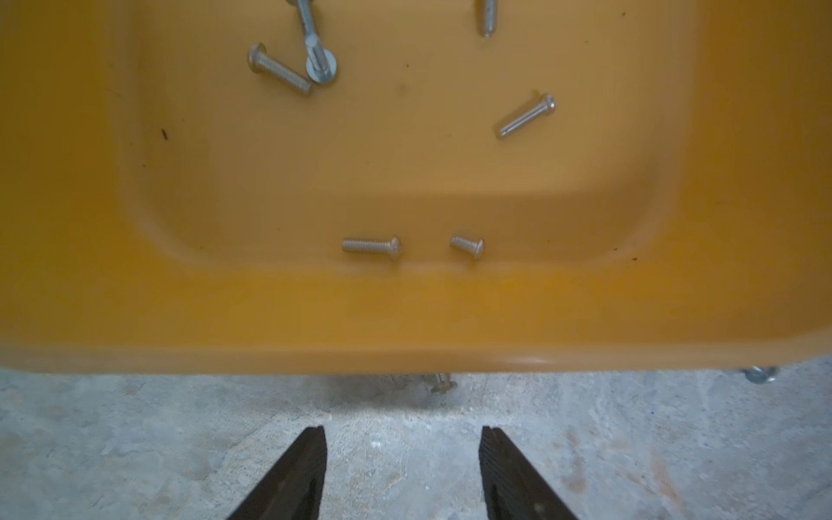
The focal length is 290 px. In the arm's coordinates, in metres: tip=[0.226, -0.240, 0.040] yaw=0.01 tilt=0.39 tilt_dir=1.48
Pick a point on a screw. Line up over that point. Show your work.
Screw: at (544, 107)
Spot straight below the gripper: (402, 392)
Offset right in the picture ≈ 0.054 m
Offset up in the picture ≈ 0.108 m
Picture right, in the arm's axes = (cos(yaw), sin(yaw)) = (cos(0.01), sin(0.01)) = (1.000, 0.010)
Picture up, in the arm's axes = (-sin(yaw), cos(yaw)) = (-0.010, 1.000)
Move = offset right × picture right + offset up × picture up = 0.054 × (1.000, 0.010) + 0.108 × (-0.010, 1.000) = (0.053, 0.109) m
Goal = tip + move = (0.226, -0.240) + (0.053, 0.109) = (0.279, -0.131) m
Distance to move = √(0.053² + 0.109²) = 0.121 m
Lined up already (within 0.02 m)? 0.121 ≥ 0.02, so no
